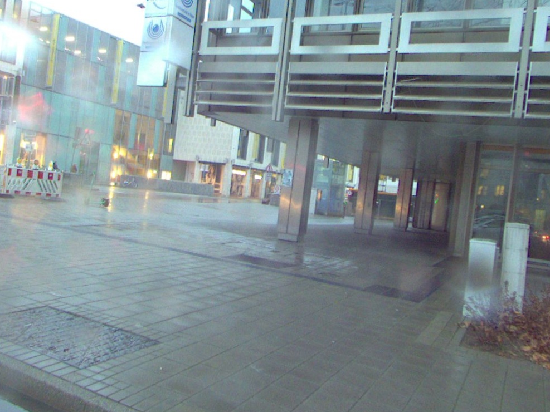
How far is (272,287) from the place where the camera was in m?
7.82

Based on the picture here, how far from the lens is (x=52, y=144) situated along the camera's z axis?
19.4 metres

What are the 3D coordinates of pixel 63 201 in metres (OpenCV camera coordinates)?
(-7.89, -0.17, 19.95)

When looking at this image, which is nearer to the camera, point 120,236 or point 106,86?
point 120,236

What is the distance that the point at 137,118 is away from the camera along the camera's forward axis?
234 ft

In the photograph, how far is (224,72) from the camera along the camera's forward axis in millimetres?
13475

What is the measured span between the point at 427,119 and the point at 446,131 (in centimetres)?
149

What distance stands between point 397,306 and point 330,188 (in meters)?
35.7

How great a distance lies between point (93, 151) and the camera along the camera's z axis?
2471cm

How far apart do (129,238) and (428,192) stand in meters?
26.8

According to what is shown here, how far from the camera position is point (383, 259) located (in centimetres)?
1302

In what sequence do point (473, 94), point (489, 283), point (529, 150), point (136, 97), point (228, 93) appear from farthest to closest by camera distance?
1. point (136, 97)
2. point (529, 150)
3. point (228, 93)
4. point (473, 94)
5. point (489, 283)

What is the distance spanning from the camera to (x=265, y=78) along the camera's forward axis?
1418 centimetres

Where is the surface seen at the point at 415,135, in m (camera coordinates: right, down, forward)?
(3.75, -1.83, 15.11)

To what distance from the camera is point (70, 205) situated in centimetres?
1972

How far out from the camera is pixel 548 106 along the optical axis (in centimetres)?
1171

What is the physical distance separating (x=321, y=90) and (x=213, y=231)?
453 centimetres

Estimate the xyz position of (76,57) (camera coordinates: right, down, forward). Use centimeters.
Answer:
(-2275, -1640, 6104)

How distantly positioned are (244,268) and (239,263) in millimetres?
525

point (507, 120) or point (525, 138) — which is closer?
point (507, 120)

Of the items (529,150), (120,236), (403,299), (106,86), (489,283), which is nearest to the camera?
(489,283)

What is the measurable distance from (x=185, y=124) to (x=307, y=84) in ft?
222

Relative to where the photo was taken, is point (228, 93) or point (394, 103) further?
point (228, 93)
